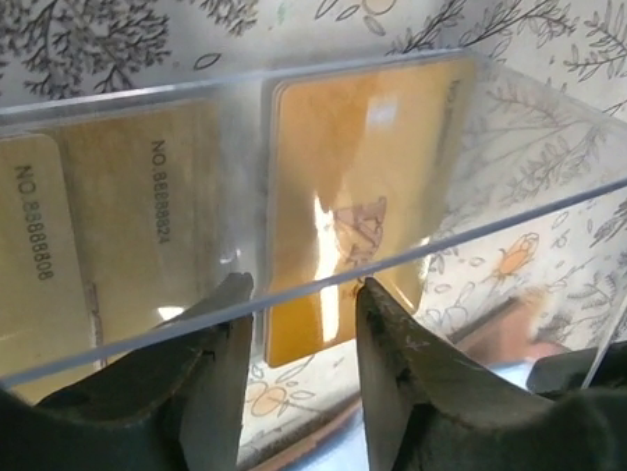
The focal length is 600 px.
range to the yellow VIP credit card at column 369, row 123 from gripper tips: 44mm
